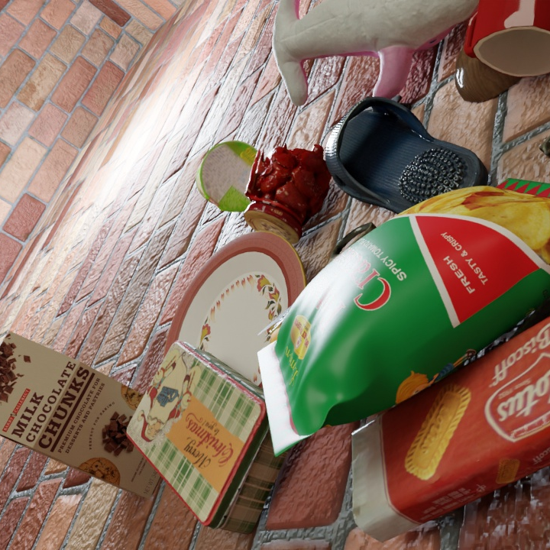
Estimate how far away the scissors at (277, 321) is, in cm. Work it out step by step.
Opposite edges: (368, 222), (265, 337)
Real span across the line of sight ≈ 14.8 cm
Span in pixels = √((368 - 265)² + (337 - 222)²) = 154 px
Focal length ≈ 700 px
Depth = focal length · real span / span in pixels = 700 · 14.8 / 154 = 67.3 cm
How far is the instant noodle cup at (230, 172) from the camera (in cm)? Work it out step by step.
Opposite edges: (228, 141), (228, 211)
Real span across the line of sight ≈ 10.2 cm
Span in pixels = 211 - 141 = 70 px
Depth = focal length · real span / span in pixels = 700 · 10.2 / 70 = 102.0 cm
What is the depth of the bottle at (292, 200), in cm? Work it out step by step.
Opposite edges: (293, 148), (293, 244)
Real span across the line of sight ≈ 11.0 cm
Span in pixels = 244 - 148 = 96 px
Depth = focal length · real span / span in pixels = 700 · 11.0 / 96 = 80.2 cm
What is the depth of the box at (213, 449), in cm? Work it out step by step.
Opposite edges: (136, 406), (274, 482)
Real span across the line of sight ≈ 14.6 cm
Span in pixels = √((274 - 136)² + (482 - 406)²) = 158 px
Depth = focal length · real span / span in pixels = 700 · 14.6 / 158 = 64.7 cm
